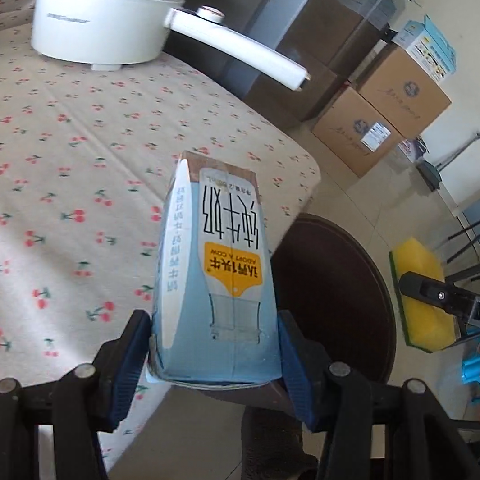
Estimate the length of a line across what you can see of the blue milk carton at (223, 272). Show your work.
Actual size ≈ 4.8 cm
Edges: (158, 266), (272, 277)
Size in pixels = √((272 - 158)² + (277 - 266)²) = 115 px
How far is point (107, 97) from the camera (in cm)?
27.2
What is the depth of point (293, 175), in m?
0.323
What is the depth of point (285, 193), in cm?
29.6
